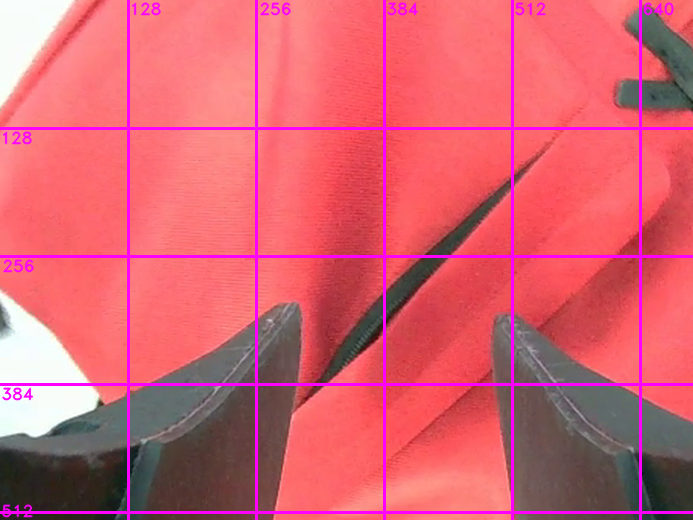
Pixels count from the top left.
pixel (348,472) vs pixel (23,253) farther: pixel (23,253)
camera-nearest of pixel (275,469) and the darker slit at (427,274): pixel (275,469)
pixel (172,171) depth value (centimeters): 23.9
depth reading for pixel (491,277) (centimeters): 20.5
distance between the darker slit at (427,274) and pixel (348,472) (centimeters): 8.2
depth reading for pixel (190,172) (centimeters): 23.5
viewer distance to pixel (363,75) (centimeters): 21.3
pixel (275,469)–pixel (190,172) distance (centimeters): 14.0
